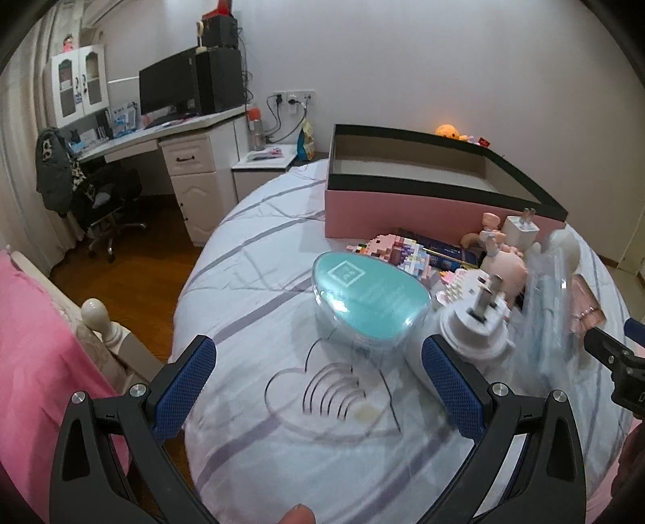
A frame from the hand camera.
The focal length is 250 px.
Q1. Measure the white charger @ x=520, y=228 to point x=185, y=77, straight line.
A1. roughly 167.8 cm

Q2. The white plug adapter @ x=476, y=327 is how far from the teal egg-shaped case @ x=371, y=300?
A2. roughly 5.3 cm

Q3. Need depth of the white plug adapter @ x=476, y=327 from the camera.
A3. roughly 8.8 cm

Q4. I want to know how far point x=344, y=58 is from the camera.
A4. roughly 99.9 cm

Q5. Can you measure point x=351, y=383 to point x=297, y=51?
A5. roughly 153.9 cm

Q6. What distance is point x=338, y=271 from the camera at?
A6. roughly 13.7 cm

